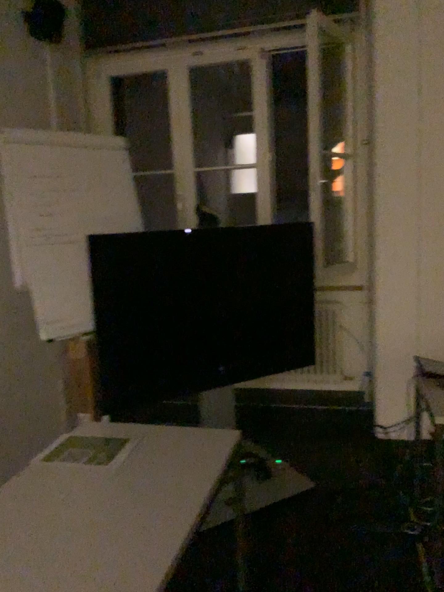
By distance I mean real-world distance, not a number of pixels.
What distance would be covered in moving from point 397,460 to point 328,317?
1097mm

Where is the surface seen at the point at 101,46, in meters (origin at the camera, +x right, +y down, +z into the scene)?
(-0.87, -1.78, 3.62)

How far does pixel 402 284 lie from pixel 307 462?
1.19 m

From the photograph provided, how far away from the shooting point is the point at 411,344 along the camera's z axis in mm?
3018

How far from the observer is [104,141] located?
281 cm

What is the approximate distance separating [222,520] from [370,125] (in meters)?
2.54

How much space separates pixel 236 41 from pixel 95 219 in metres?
1.72

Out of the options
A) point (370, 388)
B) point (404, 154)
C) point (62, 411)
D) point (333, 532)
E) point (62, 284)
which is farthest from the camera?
point (370, 388)

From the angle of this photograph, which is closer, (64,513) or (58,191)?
(64,513)

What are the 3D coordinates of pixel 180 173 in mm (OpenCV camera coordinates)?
(-305, -870, 3721)

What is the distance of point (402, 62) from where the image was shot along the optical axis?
283cm

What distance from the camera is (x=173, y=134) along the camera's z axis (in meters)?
3.70

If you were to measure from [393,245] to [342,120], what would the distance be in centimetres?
103

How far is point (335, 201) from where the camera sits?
135 inches

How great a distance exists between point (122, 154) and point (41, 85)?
2.48 ft

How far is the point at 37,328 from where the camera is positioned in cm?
280

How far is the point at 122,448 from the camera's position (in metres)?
1.59

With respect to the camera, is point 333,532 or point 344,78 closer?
point 333,532

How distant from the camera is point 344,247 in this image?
11.6 ft

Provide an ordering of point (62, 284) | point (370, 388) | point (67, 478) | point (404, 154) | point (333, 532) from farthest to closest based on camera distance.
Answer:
point (370, 388) → point (404, 154) → point (62, 284) → point (333, 532) → point (67, 478)

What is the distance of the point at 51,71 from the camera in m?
3.19

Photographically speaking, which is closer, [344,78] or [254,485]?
[254,485]

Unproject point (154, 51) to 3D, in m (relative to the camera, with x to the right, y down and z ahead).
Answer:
(-0.48, -1.73, 3.60)
